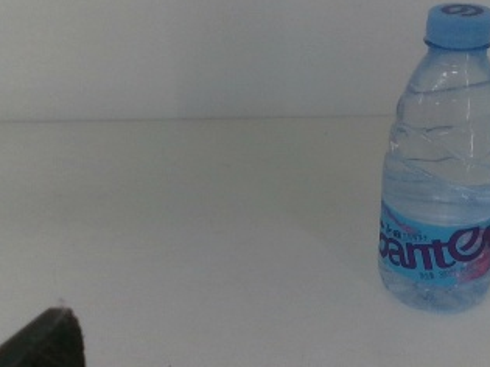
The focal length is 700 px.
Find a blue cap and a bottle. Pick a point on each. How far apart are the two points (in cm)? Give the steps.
Blue cap: at (459, 20), depth ≈ 33.5 cm
Bottle: at (445, 156), depth ≈ 36.1 cm
Gap in the image plane ≈ 6.4 cm
Depth gap = 36.1 - 33.5 = 2.6 cm
Distance = √(gap in the image plane² + depth gap²) = √(6.4² + 2.6²) = 6.9 cm
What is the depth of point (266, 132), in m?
0.621
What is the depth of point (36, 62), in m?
0.621
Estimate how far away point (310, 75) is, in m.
0.622
